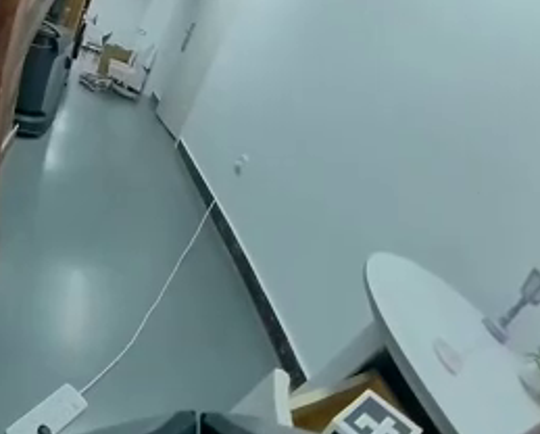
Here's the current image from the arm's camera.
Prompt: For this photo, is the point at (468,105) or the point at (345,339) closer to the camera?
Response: The point at (468,105).

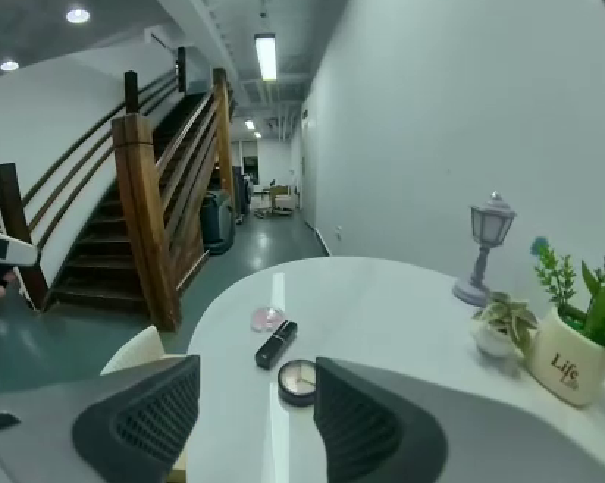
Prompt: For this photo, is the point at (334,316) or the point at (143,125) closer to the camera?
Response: The point at (334,316).

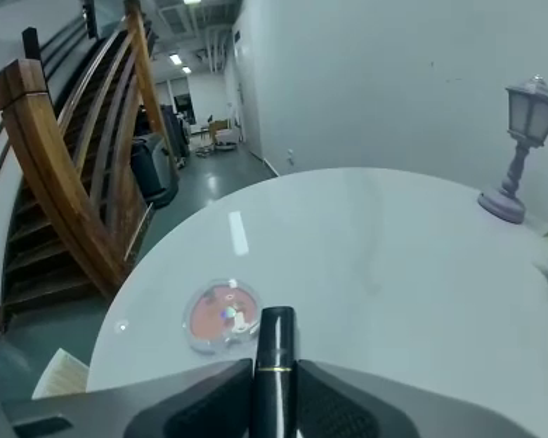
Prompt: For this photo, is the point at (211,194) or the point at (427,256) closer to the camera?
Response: The point at (427,256).

